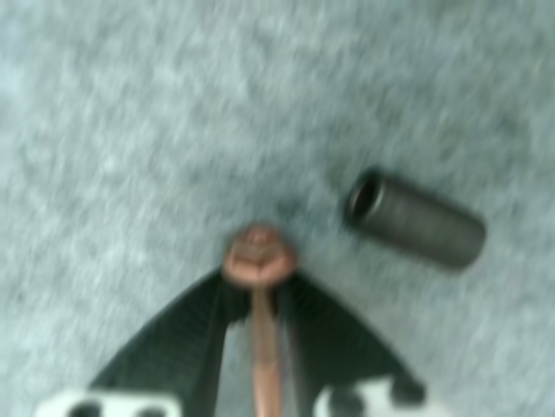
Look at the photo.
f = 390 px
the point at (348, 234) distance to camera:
12 centimetres
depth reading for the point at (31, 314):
12 centimetres
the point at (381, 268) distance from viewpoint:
12 centimetres
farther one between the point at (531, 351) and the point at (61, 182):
the point at (531, 351)
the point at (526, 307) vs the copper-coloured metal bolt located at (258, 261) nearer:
the copper-coloured metal bolt located at (258, 261)
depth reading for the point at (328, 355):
9 centimetres
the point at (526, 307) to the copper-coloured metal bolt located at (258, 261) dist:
9 centimetres
